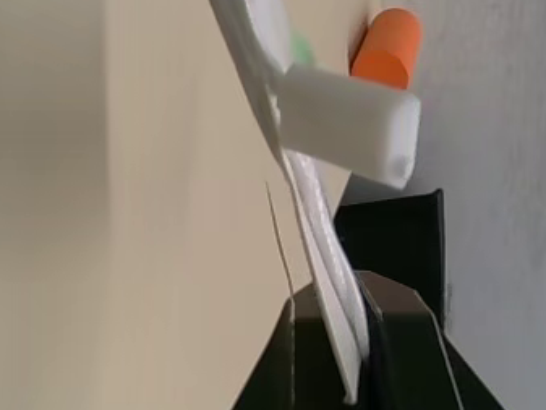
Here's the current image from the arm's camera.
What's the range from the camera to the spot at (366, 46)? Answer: 20.7in
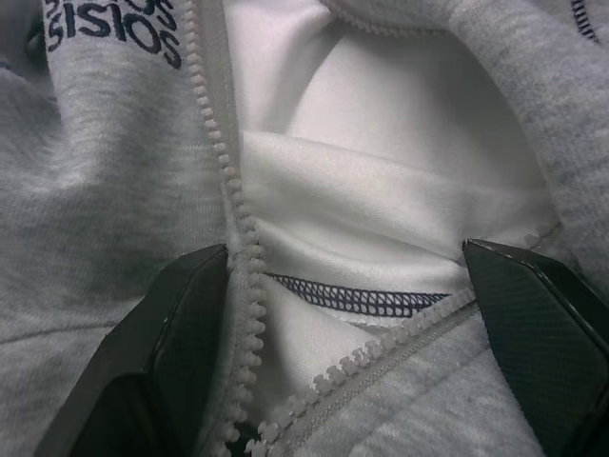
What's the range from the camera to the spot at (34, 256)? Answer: 2.9in
